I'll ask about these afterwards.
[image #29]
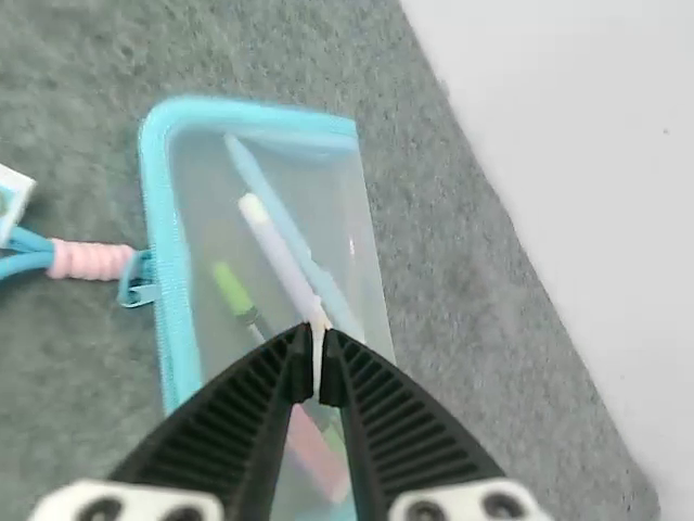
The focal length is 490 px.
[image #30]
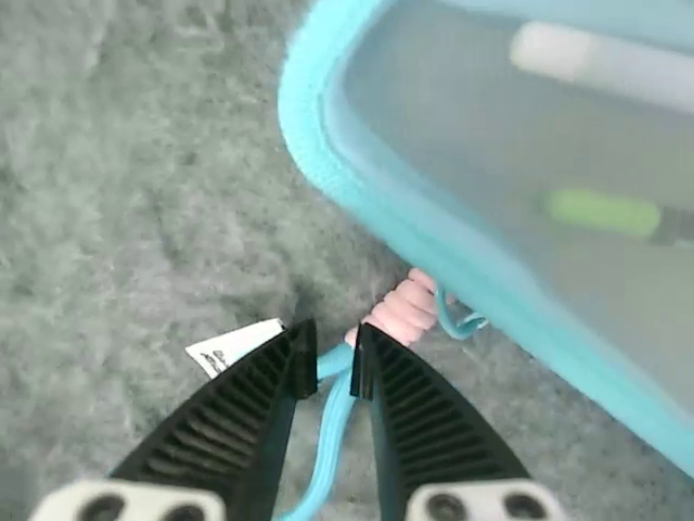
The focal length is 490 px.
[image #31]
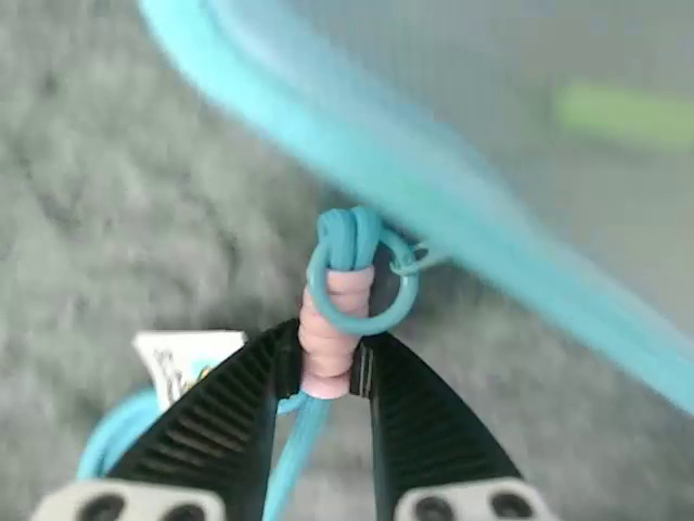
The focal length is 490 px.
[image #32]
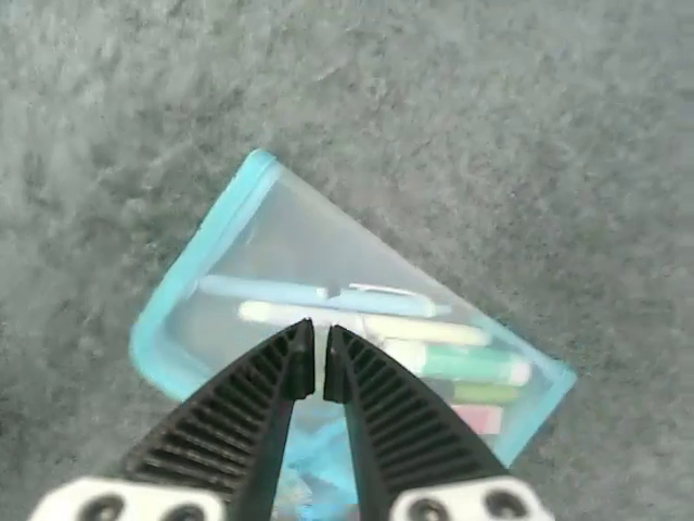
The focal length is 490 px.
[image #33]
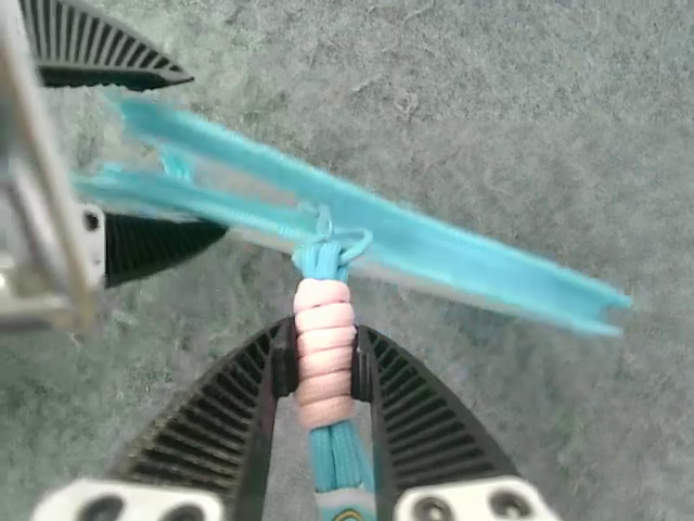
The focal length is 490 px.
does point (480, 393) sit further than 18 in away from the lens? No.
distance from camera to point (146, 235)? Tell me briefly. Around 7.0 in.
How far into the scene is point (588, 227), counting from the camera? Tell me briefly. 12.2 in, roughly.
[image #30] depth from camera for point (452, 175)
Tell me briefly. Depth: 5.4 in.
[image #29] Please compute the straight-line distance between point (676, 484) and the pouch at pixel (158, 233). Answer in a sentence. I get 20.8 in.
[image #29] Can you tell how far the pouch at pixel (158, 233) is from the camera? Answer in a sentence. The pouch at pixel (158, 233) sits about 7.4 in away.
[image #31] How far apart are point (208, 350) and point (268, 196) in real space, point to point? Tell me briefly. Just about 1.8 in.
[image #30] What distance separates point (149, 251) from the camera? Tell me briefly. Estimated at 5.8 in.
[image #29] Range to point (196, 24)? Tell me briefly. 9.8 in or so.
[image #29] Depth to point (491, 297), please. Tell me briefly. 14.8 in.
